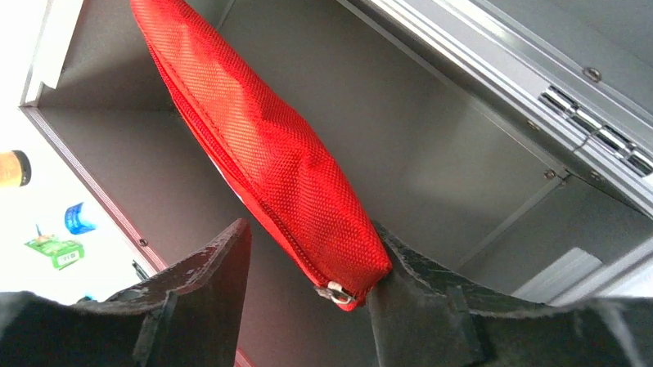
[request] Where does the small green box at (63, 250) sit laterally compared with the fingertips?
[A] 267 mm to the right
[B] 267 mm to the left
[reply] B
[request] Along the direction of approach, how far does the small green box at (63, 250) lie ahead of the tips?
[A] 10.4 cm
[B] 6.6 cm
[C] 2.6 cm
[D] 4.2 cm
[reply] A
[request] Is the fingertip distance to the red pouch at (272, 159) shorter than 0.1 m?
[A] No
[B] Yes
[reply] B
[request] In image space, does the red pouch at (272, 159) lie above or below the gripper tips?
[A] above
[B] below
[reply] A
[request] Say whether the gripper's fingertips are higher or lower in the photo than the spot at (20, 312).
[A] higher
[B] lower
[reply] A
